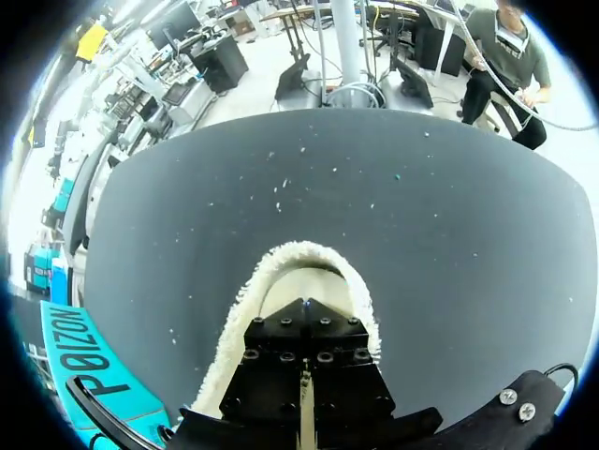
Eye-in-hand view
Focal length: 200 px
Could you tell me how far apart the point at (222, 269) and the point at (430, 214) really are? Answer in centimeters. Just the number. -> 17.5
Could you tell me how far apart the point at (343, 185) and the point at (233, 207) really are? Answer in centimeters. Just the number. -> 9.9
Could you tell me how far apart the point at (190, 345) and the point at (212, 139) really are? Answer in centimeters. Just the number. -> 23.6
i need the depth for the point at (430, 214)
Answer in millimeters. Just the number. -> 131
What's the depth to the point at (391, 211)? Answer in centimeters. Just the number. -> 13.9
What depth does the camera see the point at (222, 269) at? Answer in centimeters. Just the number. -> 15.6
